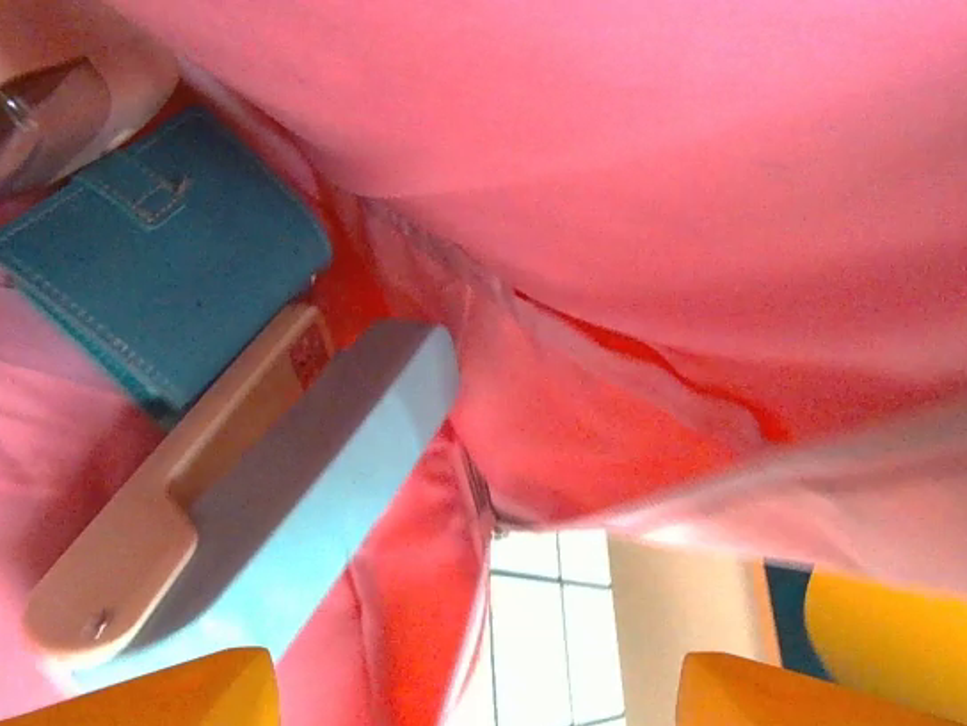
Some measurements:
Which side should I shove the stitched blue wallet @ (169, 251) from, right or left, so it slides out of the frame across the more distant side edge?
left
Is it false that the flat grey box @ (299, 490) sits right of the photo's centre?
yes
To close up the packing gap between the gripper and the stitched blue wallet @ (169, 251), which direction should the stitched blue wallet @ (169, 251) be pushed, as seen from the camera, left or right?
right
